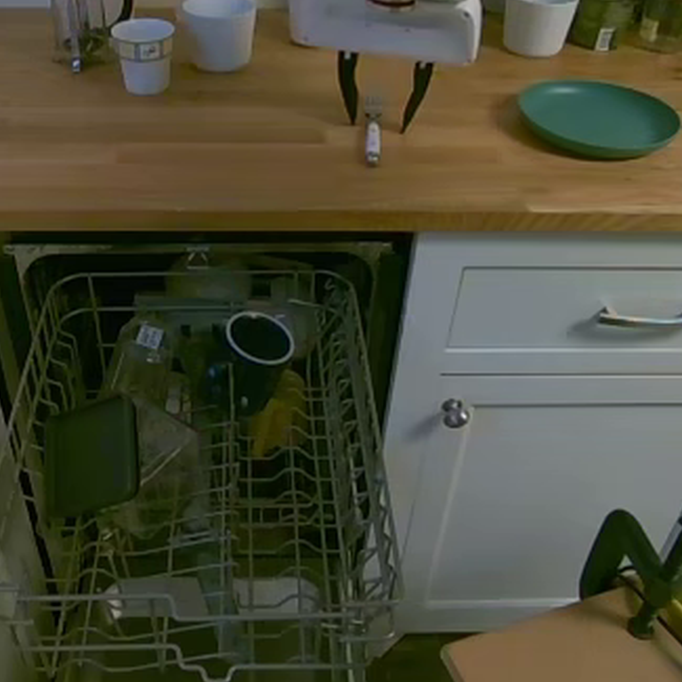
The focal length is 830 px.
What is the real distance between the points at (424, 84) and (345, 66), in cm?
9.5
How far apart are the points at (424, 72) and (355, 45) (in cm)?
8.5
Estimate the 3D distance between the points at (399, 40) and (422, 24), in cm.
3.1
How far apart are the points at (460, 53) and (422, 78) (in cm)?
5.5
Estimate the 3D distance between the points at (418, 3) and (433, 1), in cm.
1.6
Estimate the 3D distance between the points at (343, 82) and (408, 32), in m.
0.104
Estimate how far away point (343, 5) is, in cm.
92.2
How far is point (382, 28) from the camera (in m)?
0.921
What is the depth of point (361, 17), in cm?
92.4
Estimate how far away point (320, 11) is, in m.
0.934
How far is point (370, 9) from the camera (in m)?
0.914
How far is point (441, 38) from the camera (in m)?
0.905
